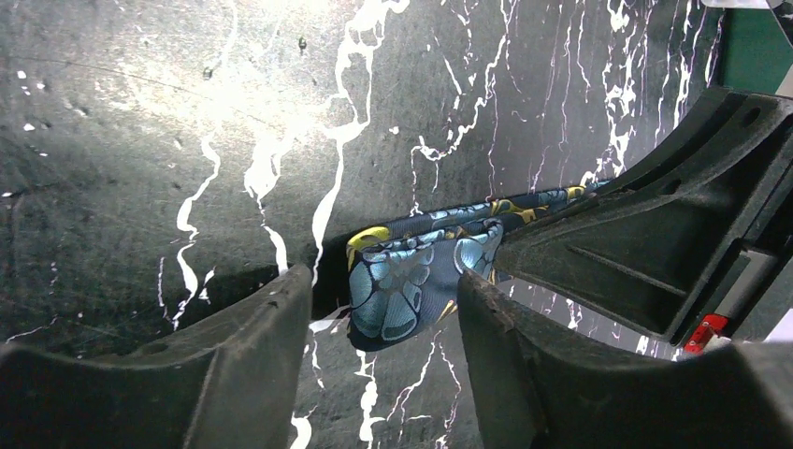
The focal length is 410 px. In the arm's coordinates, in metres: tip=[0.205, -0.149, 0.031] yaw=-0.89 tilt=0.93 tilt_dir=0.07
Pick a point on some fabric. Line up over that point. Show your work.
Fabric: pixel (411, 254)
Going straight down, the gripper lands at: (382, 276)
Error right in the image ≈ 0.009 m
Error up in the image ≈ 0.008 m
Image right, in the arm's axes = (cos(yaw), sin(yaw)) = (cos(-0.89), sin(-0.89)) = (0.629, -0.777)
Image up, in the arm's axes = (-sin(yaw), cos(yaw)) = (0.777, 0.629)
Move = error right × image right + error up × image up = 0.009 × (0.629, -0.777) + 0.008 × (0.777, 0.629) = (0.012, -0.002) m
Goal = tip + move = (0.205, -0.149) + (0.012, -0.002) = (0.217, -0.151) m
Length of the move = √(0.012² + (-0.002)²) = 0.012 m
Lined up before the move (within 0.02 m)? 0.012 < 0.02, so yes
